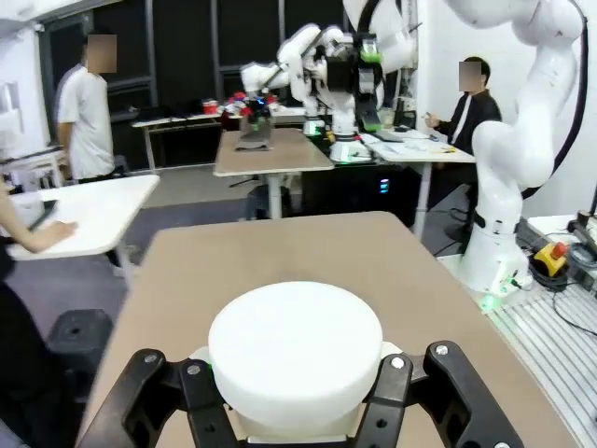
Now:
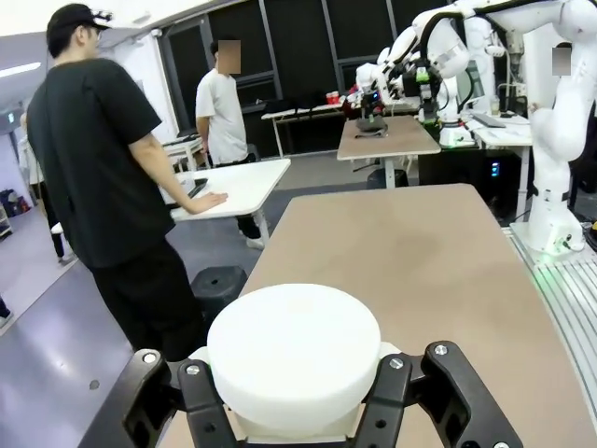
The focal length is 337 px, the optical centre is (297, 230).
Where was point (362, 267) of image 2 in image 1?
hidden
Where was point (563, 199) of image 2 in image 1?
[515, 231]
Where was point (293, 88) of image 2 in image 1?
[170, 95]
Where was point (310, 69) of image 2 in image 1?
[189, 76]
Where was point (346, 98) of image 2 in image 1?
[225, 108]
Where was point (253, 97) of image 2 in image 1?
[126, 104]
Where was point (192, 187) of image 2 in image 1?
[40, 211]
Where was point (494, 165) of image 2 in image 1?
[384, 181]
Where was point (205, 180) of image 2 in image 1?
[55, 203]
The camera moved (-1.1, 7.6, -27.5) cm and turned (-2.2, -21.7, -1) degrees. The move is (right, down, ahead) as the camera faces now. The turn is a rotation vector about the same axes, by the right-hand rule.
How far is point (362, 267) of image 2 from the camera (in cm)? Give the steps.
Match in image 1: hidden, so can't triangulate
Estimated depth ≈ 69.8 cm
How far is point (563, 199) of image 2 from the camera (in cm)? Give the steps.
Match in image 1: (515, 231)
Lens distortion: too large to triangulate
Estimated depth ≈ 71.3 cm
